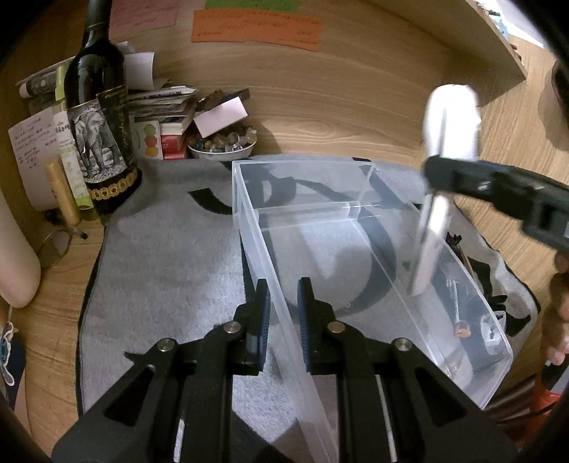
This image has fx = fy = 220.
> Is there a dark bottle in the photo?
Yes, there is.
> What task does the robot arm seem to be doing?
Moving a white object at the bin
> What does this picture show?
A black gripper reaches toward a large white plastic bin on a grey mat, while another robot arm holds a white object over it and a bottle, papers and a bowl sit on the wooden surface behind.
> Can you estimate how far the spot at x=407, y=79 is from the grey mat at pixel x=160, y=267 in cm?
53.8
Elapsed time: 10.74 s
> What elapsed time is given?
10.74 s
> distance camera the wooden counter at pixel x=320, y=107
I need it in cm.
35.7
